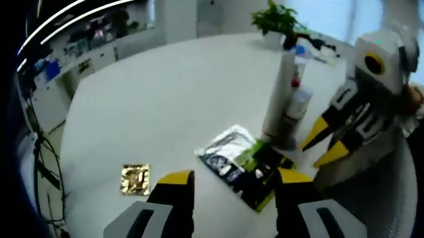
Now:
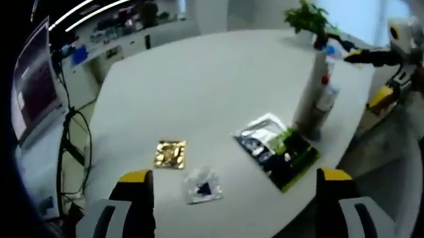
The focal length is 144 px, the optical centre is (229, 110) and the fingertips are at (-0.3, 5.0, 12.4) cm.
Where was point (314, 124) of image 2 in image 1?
[287, 133]
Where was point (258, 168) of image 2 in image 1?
[227, 189]
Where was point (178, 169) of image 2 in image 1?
[143, 196]
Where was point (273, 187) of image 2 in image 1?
[245, 208]
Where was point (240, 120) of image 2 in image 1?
[205, 136]
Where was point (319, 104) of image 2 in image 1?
[289, 112]
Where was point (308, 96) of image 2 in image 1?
[276, 103]
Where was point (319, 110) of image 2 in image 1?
[290, 118]
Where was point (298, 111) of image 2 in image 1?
[267, 121]
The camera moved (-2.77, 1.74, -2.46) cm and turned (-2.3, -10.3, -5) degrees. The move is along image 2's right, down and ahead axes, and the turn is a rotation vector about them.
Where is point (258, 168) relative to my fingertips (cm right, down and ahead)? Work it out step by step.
Match in image 1: (227, 189)
Lens distortion: too large to triangulate
Estimated depth ≈ 23.4 cm
Right of the camera ≈ 5.2 cm
Down from the camera ≈ 10.3 cm
Offset = (right, down, depth) − fingertips = (5.2, 10.3, 23.4) − (-0.3, 5.0, 12.4) = (5.5, 5.3, 11.0) cm
If I closed now, would that point be between the fingertips? no
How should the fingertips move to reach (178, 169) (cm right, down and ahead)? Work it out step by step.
Match in image 1: (143, 196)
Lens distortion: too large to triangulate
Estimated depth ≈ 23.2 cm
Right of the camera ≈ -9.2 cm
Down from the camera ≈ 10.7 cm
Offset = (right, down, depth) − fingertips = (-9.2, 10.7, 23.2) − (-0.3, 5.0, 12.4) = (-8.9, 5.7, 10.8) cm
If I closed now, would that point be between the fingertips? no
